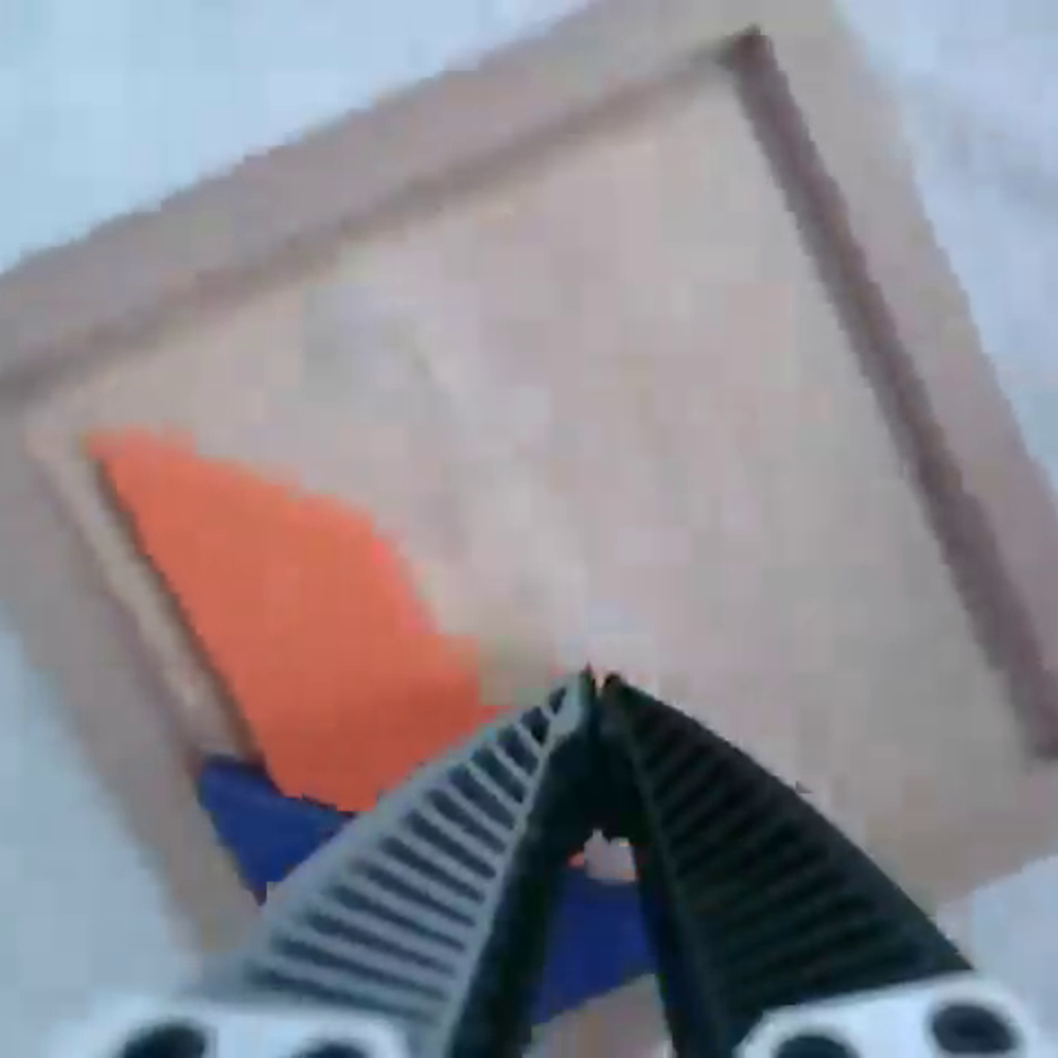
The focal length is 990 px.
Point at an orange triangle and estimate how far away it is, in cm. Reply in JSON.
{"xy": [353, 693], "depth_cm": 13.0}
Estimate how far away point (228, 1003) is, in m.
0.08
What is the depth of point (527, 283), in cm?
13.0
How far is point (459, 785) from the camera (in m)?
0.10
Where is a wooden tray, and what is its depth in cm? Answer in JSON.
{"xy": [602, 309], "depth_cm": 13.1}
